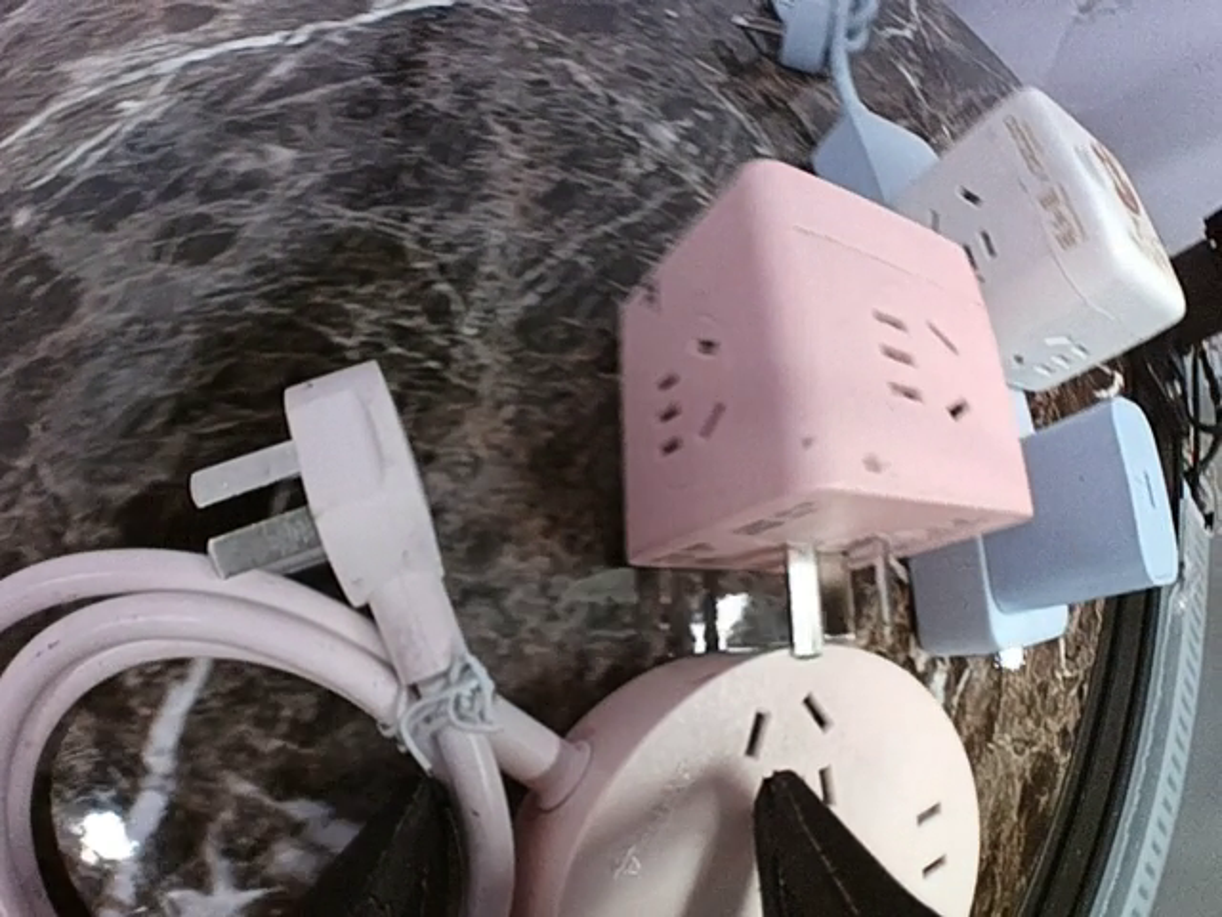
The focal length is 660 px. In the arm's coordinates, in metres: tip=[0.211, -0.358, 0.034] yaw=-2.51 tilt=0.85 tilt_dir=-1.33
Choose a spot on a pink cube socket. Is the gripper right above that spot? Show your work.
Pink cube socket: pixel (821, 383)
Going straight down, the gripper lands at: (610, 807)
Error right in the picture ~ 0.017 m
Error up in the picture ~ 0.058 m
Picture right, in the arm's axes = (cos(yaw), sin(yaw)) = (cos(-2.51), sin(-2.51)) = (-0.807, -0.590)
Picture up, in the arm's axes = (-sin(yaw), cos(yaw)) = (0.590, -0.807)
Move = error right * picture right + error up * picture up = 0.017 * (-0.807, -0.590) + 0.058 * (0.590, -0.807) = (0.021, -0.057) m
New position = tip + move = (0.211, -0.358) + (0.021, -0.057) = (0.232, -0.415) m
Distance to move = sqrt(0.021**2 + (-0.057)**2) = 0.061 m
Lined up (within 0.02 m)? 0.061 >= 0.02, so no
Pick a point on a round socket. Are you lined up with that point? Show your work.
Round socket: pixel (764, 765)
Going straight down, the gripper lands at: (610, 807)
Error right in the picture ~ 0.025 m
Error up in the picture ~ 0.005 m
Picture right, in the arm's axes = (cos(yaw), sin(yaw)) = (cos(-2.51), sin(-2.51)) = (-0.807, -0.590)
Picture up, in the arm's axes = (-sin(yaw), cos(yaw)) = (0.590, -0.807)
Move = error right * picture right + error up * picture up = 0.025 * (-0.807, -0.590) + 0.005 * (0.590, -0.807) = (-0.017, -0.019) m
New position = tip + move = (0.211, -0.358) + (-0.017, -0.019) = (0.194, -0.377) m
Distance to move = sqrt((-0.017)**2 + (-0.019)**2) = 0.025 m
Lined up (within 0.02 m)? 0.025 >= 0.02, so no
